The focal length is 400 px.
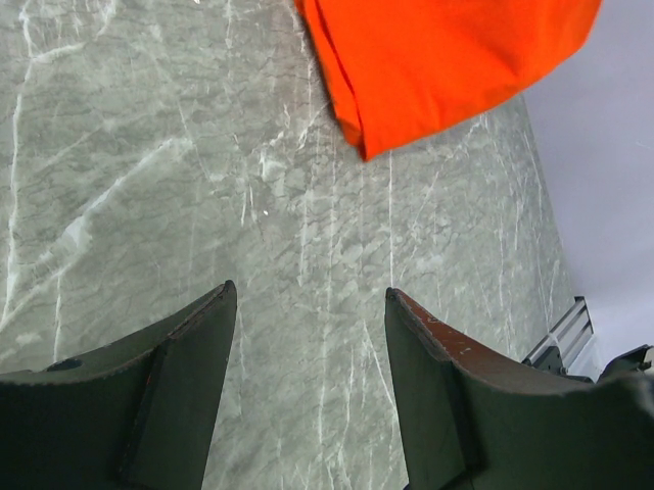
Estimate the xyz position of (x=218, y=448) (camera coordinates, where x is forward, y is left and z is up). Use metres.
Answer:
(0.240, 0.065, -0.122)

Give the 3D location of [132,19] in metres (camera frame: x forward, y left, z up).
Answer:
(0.246, 0.120, 0.142)

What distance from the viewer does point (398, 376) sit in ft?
0.409

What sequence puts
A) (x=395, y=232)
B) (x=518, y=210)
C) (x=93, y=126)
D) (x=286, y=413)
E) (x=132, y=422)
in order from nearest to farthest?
(x=132, y=422)
(x=93, y=126)
(x=286, y=413)
(x=395, y=232)
(x=518, y=210)

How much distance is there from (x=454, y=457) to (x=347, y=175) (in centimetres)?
30.1

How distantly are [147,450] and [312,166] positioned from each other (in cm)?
27.1

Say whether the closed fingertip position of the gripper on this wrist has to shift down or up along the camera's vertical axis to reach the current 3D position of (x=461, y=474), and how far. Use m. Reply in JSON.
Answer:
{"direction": "down", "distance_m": 0.023}

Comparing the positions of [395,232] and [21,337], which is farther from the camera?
[395,232]

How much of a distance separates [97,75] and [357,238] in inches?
8.65

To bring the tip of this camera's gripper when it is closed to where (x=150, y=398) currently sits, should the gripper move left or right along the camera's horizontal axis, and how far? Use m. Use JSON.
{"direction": "left", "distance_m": 0.029}

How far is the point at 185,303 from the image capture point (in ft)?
0.791

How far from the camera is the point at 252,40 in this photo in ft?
1.008

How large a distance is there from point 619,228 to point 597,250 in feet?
0.167

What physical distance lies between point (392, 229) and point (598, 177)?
485 millimetres

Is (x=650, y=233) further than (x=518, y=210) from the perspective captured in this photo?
Yes

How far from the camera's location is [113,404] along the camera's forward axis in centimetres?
6.6

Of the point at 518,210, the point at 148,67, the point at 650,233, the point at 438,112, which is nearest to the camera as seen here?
the point at 148,67

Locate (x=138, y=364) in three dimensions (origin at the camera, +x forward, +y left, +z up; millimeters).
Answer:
(77, 36, -23)

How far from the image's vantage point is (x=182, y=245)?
246 mm

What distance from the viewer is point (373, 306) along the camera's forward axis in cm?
35.0

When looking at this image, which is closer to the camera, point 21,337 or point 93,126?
point 21,337

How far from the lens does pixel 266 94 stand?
1.008 feet

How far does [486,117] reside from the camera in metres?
0.567

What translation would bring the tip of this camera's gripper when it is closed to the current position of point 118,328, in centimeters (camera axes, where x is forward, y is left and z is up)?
(6.5, 10.6, -2.6)

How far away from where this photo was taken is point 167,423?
0.088 meters

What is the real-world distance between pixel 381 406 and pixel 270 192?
0.659 ft

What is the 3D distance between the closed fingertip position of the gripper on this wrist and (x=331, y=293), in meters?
0.172
